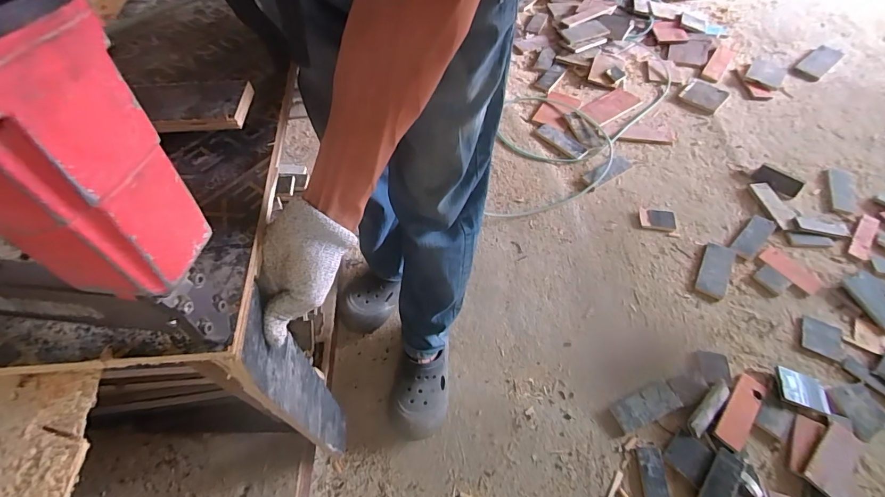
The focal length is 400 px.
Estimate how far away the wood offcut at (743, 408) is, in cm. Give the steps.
Opposite edges: (756, 379), (725, 445)
Physical span ≈ 15.7 cm
Span in the image = √((756 − 725)² + (445 − 379)²) = 73 px
Distance = focal length × physical span ÷ span in the image = 400 × 15.7 ÷ 73 = 86.0 cm
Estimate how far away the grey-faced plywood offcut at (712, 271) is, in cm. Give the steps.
Opposite edges: (722, 245), (707, 296)
Physical span ≈ 14.3 cm
Span in the image = √((722 − 707)² + (296 − 245)²) = 53 px
Distance = focal length × physical span ÷ span in the image = 400 × 14.3 ÷ 53 = 107.9 cm
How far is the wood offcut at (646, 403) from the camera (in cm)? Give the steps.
Opposite edges: (616, 421), (673, 390)
Physical span ≈ 14.3 cm
Span in the image = √((673 − 616)² + (421 − 390)²) = 65 px
Distance = focal length × physical span ÷ span in the image = 400 × 14.3 ÷ 65 = 88.0 cm
